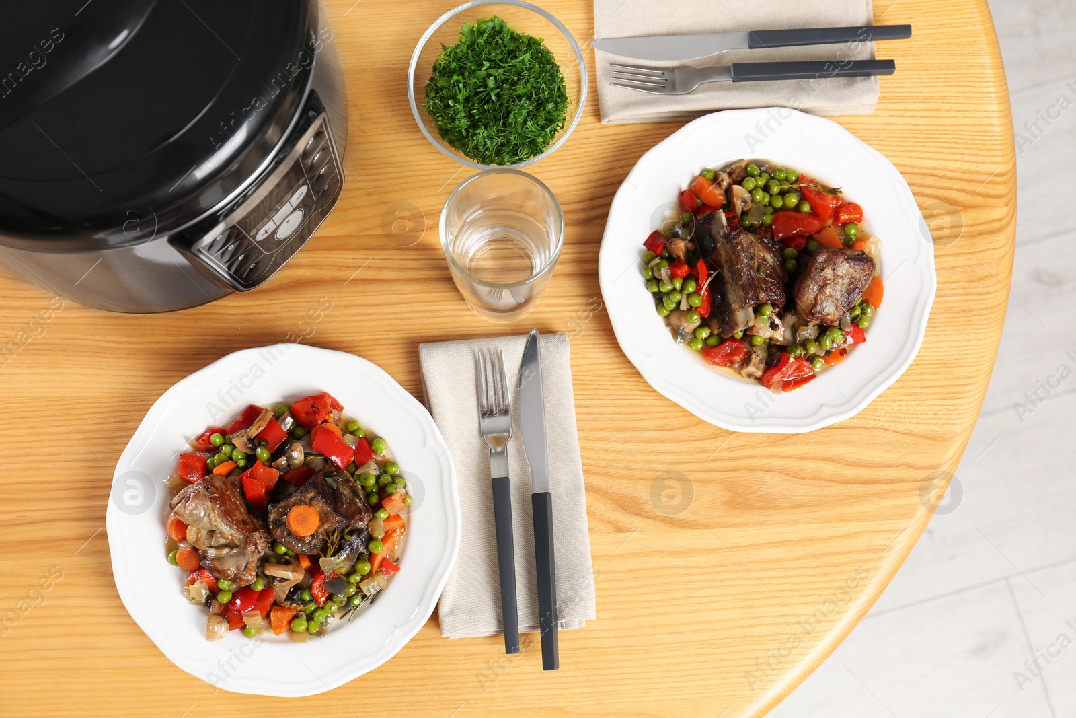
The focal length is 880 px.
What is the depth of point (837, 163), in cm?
60.3
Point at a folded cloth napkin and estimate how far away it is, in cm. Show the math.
Position in the image: (477, 493)
Endpoints: (492, 340), (526, 631)
Span in the image = sqrt((526 - 492)^2 + (631 - 340)^2) = 293 px
True span: about 19.4 cm
Depth = focal length * true span / span in the image = 880 * 19.4 / 293 = 58.3 cm
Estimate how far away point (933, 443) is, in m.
0.605
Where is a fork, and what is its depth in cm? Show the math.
Position in the image: (498, 478)
Endpoints: (489, 349), (514, 653)
Span in the image = sqrt((514 - 489)^2 + (653 - 349)^2) = 305 px
True span: about 20.2 cm
Depth = focal length * true span / span in the image = 880 * 20.2 / 305 = 58.3 cm
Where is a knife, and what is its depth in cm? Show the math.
Position in the image: (539, 497)
Endpoints: (532, 330), (552, 669)
Span in the image = sqrt((552 - 532)^2 + (669 - 330)^2) = 340 px
True span: about 22.1 cm
Depth = focal length * true span / span in the image = 880 * 22.1 / 340 = 57.2 cm
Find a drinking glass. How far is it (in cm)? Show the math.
Position in the image: (502, 240)
Endpoints: (498, 317), (504, 168)
Span in the image = sqrt((504 - 498)^2 + (317 - 168)^2) = 149 px
True span: about 10.0 cm
Depth = focal length * true span / span in the image = 880 * 10.0 / 149 = 59.1 cm
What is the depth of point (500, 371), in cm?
58.9
